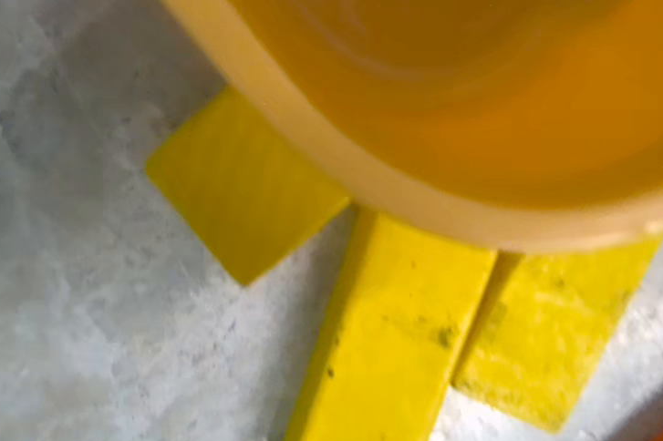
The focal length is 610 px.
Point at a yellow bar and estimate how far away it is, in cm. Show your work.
Pixel: (408, 294)
Endpoints: (311, 363), (440, 406)
Size in the image = √((440 − 311)² + (406 − 363)²) = 136 px
Physical size ≈ 3.1 cm
Distance from the camera = focal length × physical size ÷ size in the image = 610 × 3.1 ÷ 136 = 13.9 cm
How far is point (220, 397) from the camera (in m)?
0.147
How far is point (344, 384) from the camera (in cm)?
13.5
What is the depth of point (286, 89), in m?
0.075
